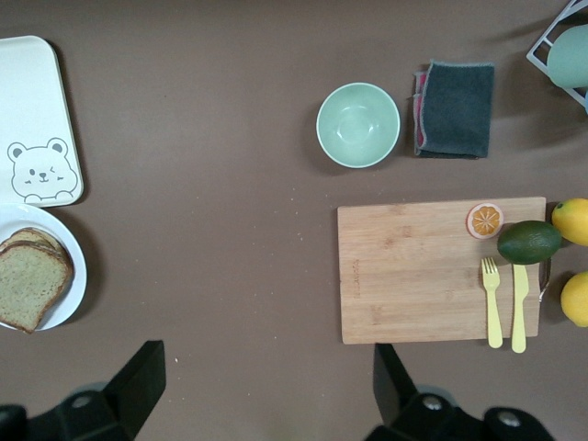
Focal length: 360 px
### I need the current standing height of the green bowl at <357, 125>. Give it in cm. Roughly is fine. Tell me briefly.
It stands 5 centimetres high.

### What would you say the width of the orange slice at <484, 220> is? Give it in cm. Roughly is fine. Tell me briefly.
It's about 6 centimetres across.

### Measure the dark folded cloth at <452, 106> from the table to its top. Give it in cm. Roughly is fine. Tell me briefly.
It's 4 centimetres tall.

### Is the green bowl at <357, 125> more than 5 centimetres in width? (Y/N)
Y.

